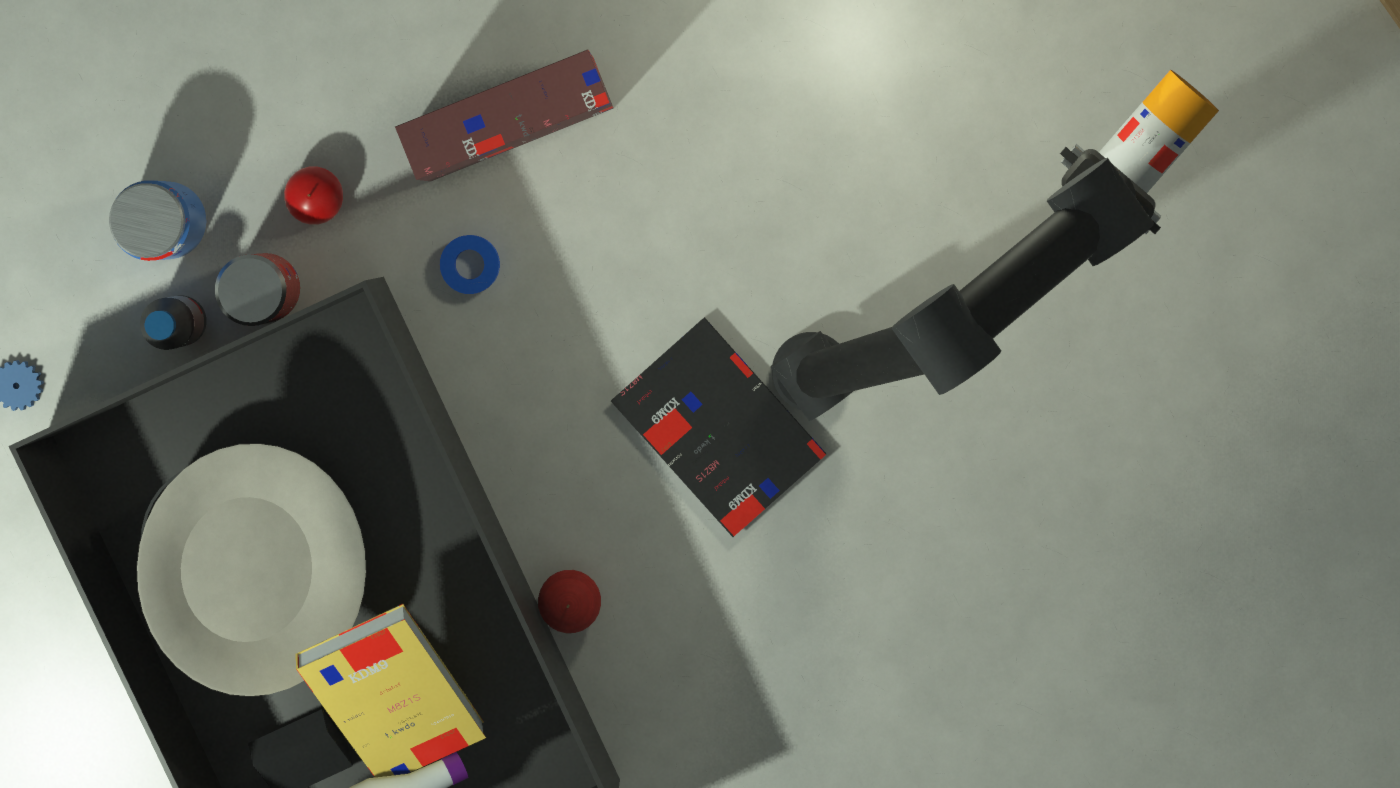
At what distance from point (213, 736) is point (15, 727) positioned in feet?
0.70

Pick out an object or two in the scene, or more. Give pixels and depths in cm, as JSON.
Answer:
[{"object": "book", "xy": [390, 694], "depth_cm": 284.0}, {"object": "gear", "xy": [24, 382], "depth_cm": 298.7}]

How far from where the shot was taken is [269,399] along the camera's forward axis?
2998mm

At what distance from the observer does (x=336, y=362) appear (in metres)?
3.00

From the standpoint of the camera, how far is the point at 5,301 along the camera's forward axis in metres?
2.99

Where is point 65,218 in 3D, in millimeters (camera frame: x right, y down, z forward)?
(-678, -188, 2988)

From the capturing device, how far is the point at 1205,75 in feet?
9.78

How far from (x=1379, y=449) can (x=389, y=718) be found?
1.09 metres

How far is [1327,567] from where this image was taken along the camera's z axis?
3.02 m

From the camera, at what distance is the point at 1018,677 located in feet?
9.91

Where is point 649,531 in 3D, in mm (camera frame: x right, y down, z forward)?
(-54, 148, 3011)

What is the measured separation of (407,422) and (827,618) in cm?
49.9

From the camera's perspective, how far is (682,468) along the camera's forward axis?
117.79 inches

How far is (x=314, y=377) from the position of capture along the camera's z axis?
117.98 inches

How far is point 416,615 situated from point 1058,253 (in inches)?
37.78
